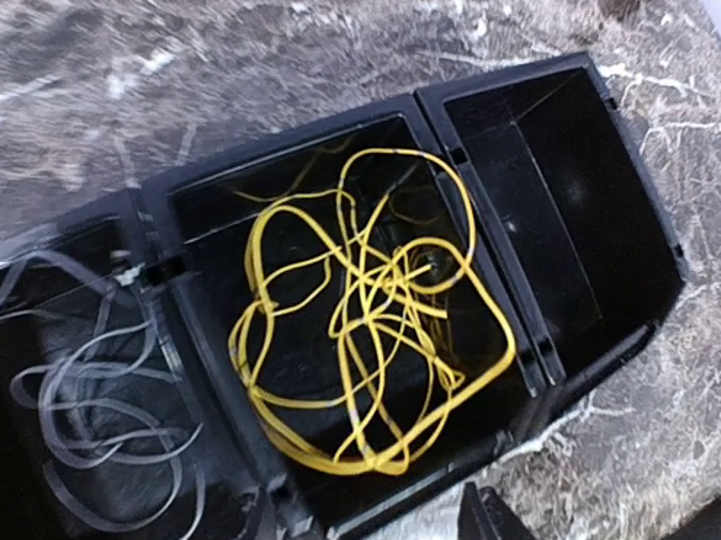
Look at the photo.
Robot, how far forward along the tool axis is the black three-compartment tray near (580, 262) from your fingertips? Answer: approx. 21.4 centimeters
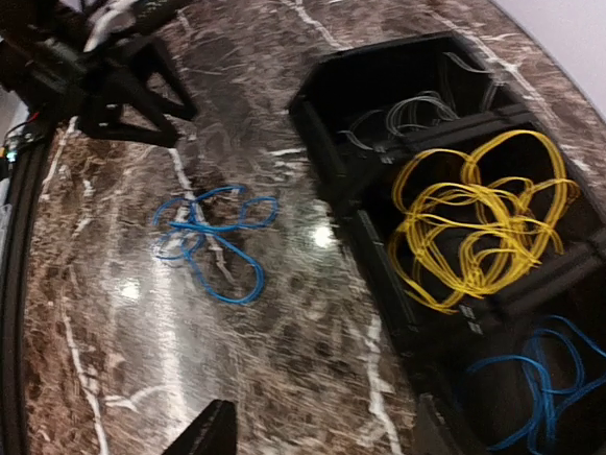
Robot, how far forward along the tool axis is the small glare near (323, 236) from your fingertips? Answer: approx. 20.4 centimeters
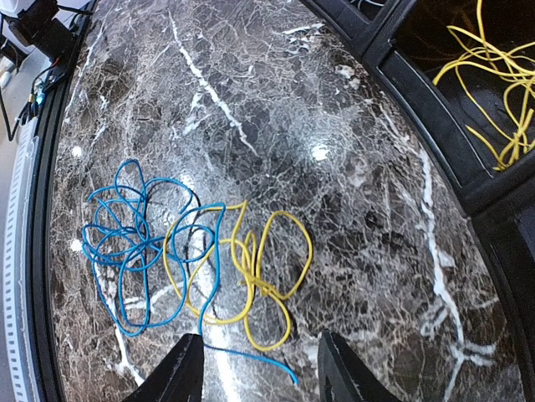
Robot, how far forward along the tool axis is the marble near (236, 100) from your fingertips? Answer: approx. 17.7 centimeters
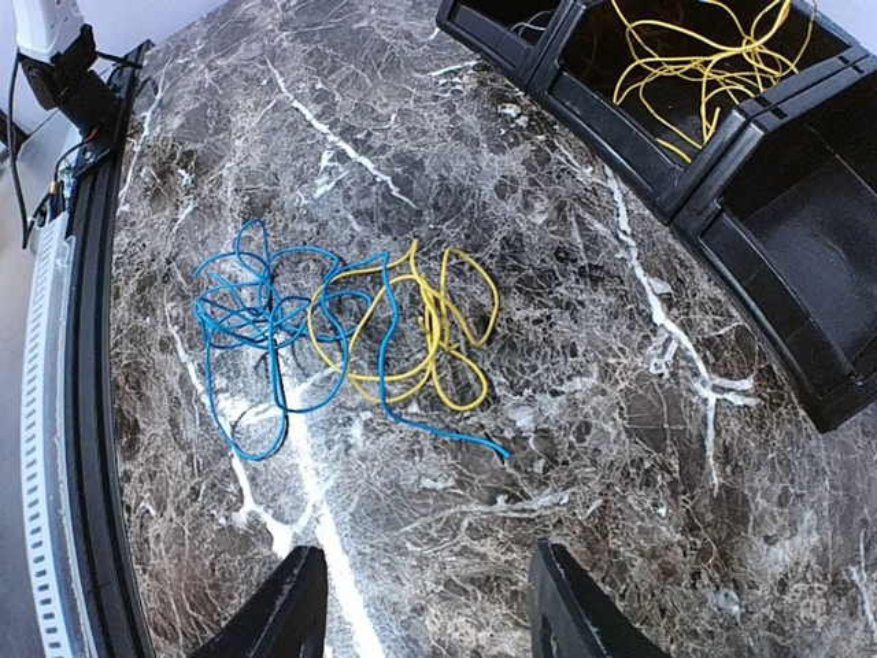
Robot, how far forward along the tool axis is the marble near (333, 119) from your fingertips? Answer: approx. 29.9 centimeters
